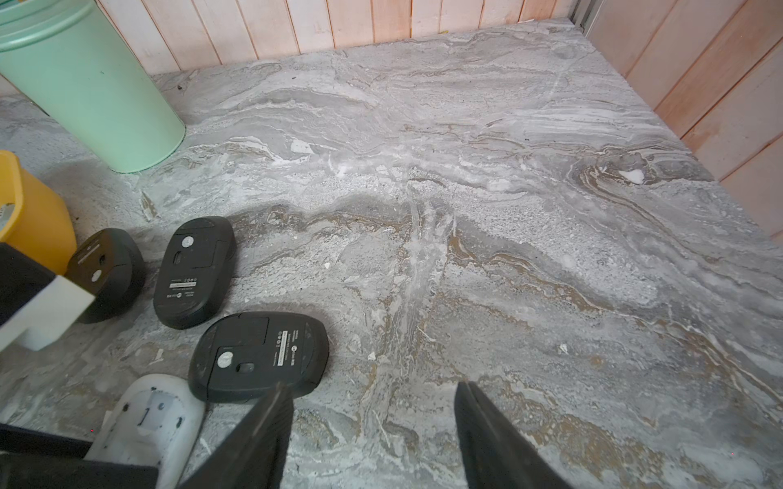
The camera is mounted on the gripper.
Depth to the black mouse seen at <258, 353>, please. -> 19.5cm
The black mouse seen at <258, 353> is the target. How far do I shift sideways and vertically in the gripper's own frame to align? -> left: 8.4cm and down: 6.6cm
